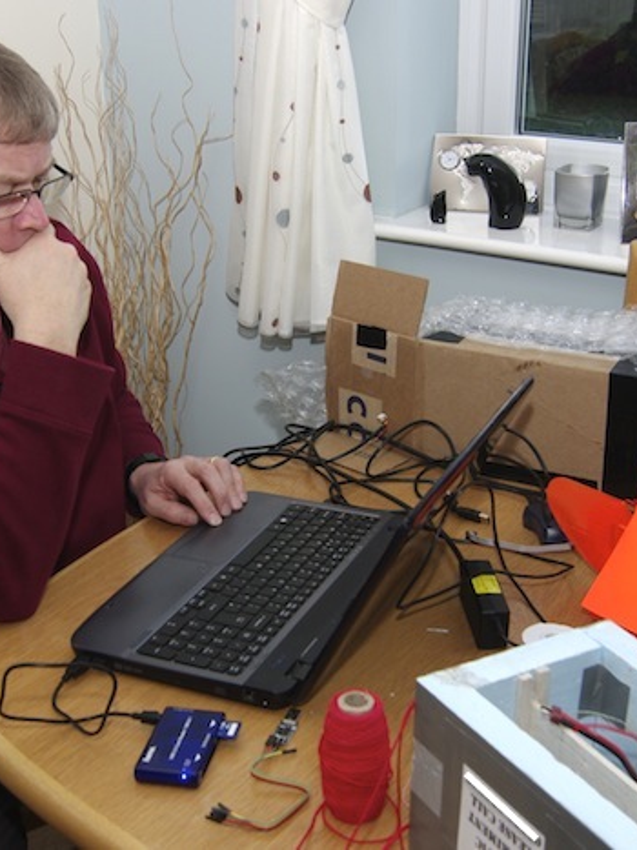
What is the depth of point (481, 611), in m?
1.117
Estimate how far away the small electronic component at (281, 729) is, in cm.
97.6
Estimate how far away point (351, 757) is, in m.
0.865
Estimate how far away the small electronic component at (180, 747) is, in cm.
94.9
